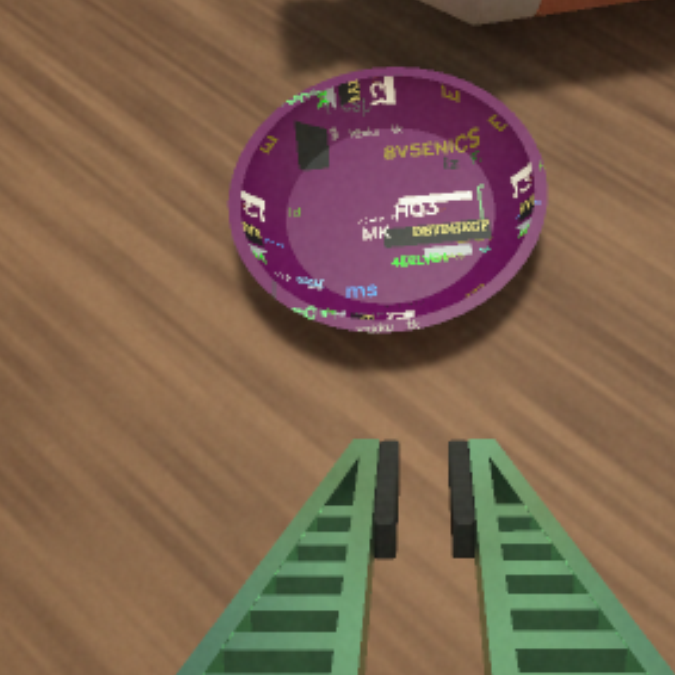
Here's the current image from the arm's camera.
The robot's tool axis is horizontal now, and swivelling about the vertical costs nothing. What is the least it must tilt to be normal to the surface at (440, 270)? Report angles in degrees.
~90 degrees

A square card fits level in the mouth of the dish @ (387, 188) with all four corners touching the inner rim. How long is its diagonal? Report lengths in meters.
~0.075 m

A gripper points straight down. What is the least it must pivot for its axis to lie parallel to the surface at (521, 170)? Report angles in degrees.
~42 degrees

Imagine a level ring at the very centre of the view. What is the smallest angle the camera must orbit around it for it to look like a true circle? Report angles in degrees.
~27 degrees

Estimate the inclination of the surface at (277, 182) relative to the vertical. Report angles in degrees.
~48 degrees

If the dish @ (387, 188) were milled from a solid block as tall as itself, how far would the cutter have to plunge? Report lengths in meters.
~0.010 m

